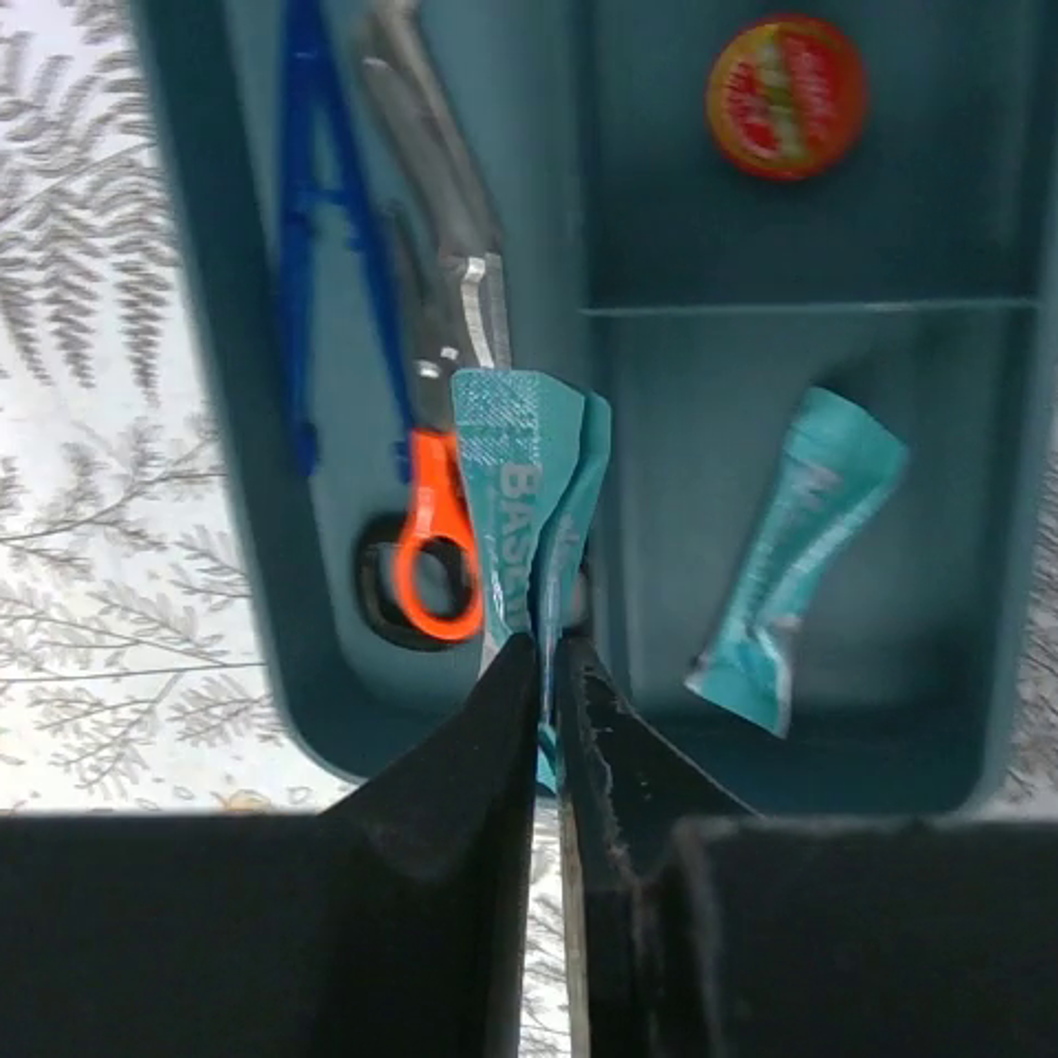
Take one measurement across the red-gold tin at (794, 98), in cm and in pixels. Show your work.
Physical span ≈ 2.7 cm
Opposite edges: (706, 98), (867, 98)
Span in the image = 867 - 706 = 161 px
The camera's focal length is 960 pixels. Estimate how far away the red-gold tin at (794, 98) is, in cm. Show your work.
Distance from the camera = focal length * physical span / span in the image = 960 * 2.7 / 161 = 16.1 cm
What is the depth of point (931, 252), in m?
0.170
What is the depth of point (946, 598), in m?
0.196
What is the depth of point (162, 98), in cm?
17.1
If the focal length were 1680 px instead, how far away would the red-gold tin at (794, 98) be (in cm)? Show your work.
Distance from the camera = focal length * physical span / span in the image = 1680 * 2.7 / 161 = 28.2 cm
